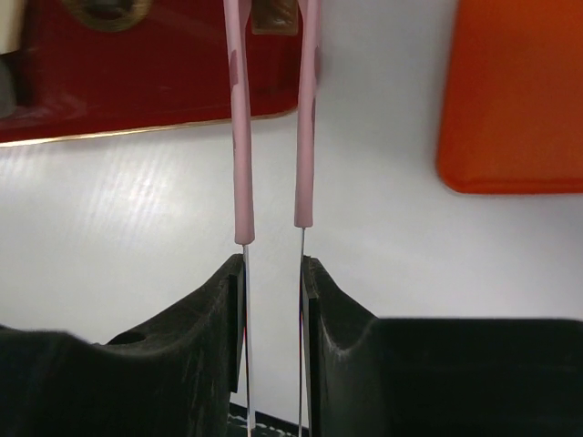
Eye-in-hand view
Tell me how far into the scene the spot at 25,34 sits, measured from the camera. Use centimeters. About 22.7 cm
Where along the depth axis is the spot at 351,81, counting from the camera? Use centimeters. About 25.9 cm
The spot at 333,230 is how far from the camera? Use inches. About 11.7 in
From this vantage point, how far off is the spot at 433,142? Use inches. About 11.0 in
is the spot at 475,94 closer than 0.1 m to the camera No
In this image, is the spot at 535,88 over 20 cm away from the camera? Yes
